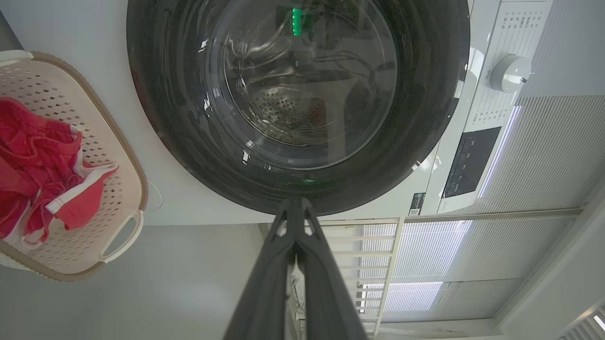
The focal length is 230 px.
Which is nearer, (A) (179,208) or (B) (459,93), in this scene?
(B) (459,93)

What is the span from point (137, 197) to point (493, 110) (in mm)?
685

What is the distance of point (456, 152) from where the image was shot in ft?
1.375

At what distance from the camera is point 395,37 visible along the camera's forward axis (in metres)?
0.326

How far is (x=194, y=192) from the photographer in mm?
479

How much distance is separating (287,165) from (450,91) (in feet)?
1.013

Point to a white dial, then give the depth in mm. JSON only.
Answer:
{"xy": [508, 72], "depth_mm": 342}

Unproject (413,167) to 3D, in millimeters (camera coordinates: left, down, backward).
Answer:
(-196, -24, -405)

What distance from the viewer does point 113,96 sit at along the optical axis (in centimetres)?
40.2

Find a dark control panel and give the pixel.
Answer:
[470, 160]

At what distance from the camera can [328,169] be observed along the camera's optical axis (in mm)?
471

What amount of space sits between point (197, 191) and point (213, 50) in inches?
10.62

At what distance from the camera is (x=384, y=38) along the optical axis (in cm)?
33.7

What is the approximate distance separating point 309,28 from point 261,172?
0.903 feet

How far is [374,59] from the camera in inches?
14.17

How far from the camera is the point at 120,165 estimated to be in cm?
42.8

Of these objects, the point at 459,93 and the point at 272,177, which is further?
the point at 272,177

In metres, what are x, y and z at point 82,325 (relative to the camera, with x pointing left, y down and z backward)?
(0.468, 0.308, -0.450)
